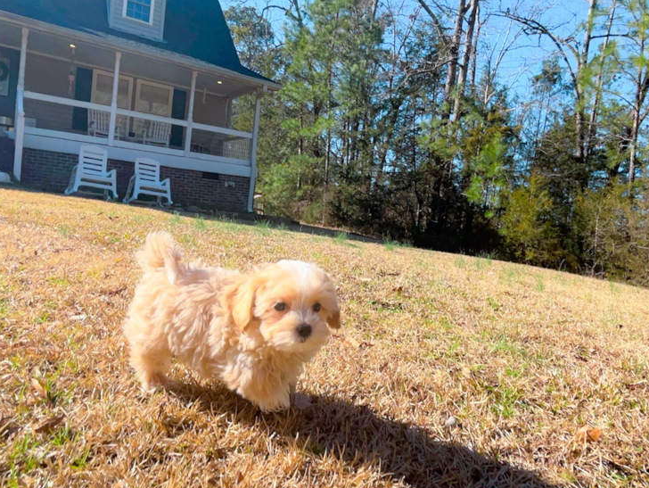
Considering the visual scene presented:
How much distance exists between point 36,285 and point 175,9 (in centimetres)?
1654

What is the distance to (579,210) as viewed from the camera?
13.9 m

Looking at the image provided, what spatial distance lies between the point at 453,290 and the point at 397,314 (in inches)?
58.9

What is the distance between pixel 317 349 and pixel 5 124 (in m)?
15.9

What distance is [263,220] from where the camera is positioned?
42.3 ft

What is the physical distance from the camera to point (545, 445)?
6.42ft

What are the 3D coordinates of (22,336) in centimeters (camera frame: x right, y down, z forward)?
(-159, 48, 249)

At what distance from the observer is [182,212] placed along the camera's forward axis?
36.6 feet

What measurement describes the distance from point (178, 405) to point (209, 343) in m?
0.34

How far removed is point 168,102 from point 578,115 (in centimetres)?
1520

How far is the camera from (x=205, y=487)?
152cm

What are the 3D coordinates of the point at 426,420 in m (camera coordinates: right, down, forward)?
(0.47, 0.81, 2.09)

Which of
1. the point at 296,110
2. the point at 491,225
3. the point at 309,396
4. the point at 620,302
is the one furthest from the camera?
the point at 296,110

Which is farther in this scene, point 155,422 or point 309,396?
point 309,396

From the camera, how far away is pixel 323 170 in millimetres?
19314

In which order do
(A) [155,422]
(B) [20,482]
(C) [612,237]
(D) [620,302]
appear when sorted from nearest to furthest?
(B) [20,482]
(A) [155,422]
(D) [620,302]
(C) [612,237]

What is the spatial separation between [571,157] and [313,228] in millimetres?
9835

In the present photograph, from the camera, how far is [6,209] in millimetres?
6735

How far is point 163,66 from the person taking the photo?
1462cm

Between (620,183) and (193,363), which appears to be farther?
(620,183)

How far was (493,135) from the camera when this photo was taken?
49.1ft

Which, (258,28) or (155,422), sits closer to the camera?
(155,422)

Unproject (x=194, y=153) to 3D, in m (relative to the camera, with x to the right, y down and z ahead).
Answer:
(-4.00, -2.81, 14.17)
